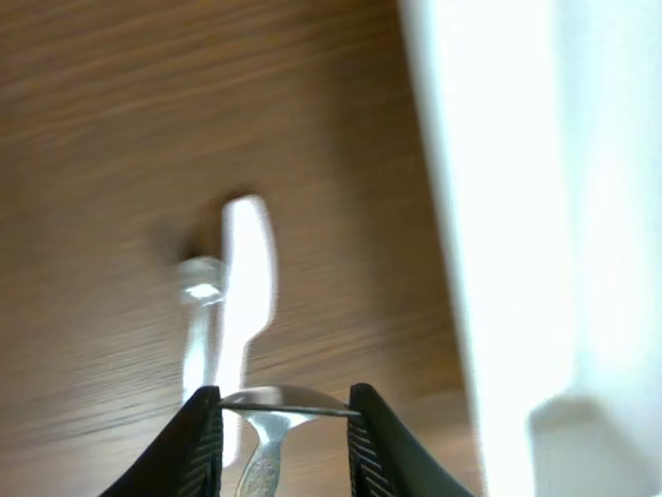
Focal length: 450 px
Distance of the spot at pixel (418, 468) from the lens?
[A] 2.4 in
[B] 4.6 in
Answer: A
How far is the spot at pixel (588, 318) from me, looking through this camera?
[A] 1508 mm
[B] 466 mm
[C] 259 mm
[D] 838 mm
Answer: C
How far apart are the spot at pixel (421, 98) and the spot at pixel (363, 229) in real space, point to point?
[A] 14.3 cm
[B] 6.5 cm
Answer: B
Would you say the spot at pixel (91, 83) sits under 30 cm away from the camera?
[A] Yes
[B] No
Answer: A
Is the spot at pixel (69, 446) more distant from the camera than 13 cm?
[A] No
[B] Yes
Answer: B
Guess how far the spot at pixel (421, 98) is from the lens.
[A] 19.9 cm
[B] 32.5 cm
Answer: A
